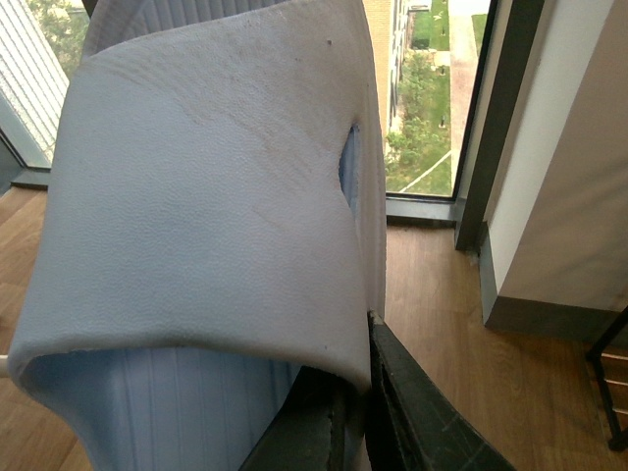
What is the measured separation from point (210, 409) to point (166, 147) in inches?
2.84

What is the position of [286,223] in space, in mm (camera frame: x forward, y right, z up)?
(69, -5, 3)

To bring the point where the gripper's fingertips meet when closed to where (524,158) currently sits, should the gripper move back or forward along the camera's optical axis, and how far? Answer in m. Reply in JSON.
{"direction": "forward", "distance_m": 0.547}

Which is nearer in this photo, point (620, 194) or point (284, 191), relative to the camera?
point (284, 191)

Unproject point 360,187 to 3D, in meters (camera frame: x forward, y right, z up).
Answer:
(0.090, 0.011, 0.012)

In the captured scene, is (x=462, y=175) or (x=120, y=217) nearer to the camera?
(x=120, y=217)

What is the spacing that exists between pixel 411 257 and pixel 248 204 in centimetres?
93.3

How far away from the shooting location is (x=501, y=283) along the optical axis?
0.727 meters

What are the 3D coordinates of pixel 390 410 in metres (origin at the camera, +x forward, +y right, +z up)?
(0.066, 0.013, -0.029)

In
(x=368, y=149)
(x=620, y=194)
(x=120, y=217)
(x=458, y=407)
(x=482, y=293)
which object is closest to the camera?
(x=120, y=217)

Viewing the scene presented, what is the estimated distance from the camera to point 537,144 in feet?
1.977

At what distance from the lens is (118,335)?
61 millimetres

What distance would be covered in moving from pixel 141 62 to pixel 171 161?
2.5 centimetres

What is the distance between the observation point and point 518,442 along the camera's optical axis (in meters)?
0.645

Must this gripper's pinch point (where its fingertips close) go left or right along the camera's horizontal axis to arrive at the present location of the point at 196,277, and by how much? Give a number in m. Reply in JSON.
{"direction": "left", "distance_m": 0.028}

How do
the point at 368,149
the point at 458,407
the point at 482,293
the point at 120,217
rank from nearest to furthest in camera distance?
the point at 120,217 → the point at 368,149 → the point at 458,407 → the point at 482,293

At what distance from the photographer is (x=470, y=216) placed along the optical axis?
905mm

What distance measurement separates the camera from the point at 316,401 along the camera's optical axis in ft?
0.213

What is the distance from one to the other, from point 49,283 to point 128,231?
0.019 m

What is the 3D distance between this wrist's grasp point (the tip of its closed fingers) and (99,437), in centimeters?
7.4

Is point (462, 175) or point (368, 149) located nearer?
point (368, 149)

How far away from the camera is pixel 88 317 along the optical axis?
6.3cm

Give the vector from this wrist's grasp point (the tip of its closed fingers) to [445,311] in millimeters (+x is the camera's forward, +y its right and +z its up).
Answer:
(735, 274, -129)

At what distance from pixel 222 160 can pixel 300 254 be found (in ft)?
0.072

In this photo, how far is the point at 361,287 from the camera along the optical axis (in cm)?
8.1

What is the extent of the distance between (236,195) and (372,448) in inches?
2.11

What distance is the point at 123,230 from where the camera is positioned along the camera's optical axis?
2.61 inches
